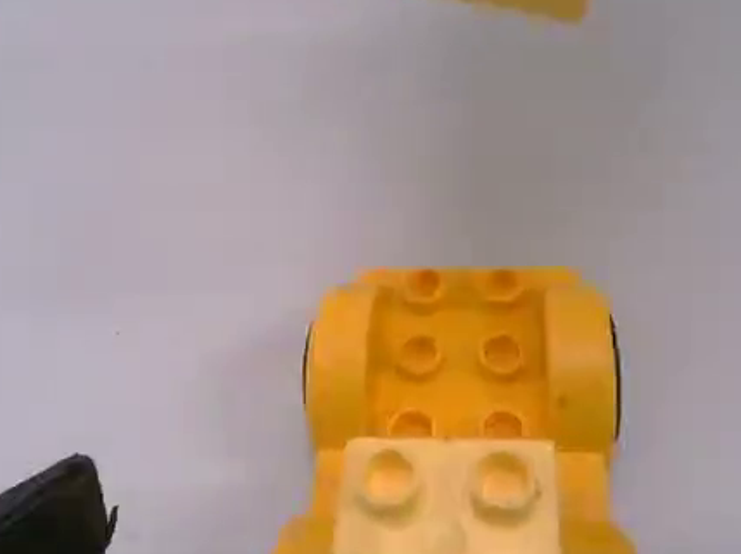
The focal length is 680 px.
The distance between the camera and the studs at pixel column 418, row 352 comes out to 133 millimetres.
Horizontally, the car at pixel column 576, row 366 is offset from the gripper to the right.
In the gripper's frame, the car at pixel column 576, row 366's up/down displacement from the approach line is 1 millimetre up.
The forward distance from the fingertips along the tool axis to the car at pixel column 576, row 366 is 27 millimetres.
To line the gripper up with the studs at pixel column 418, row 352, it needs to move 3 millimetres left.
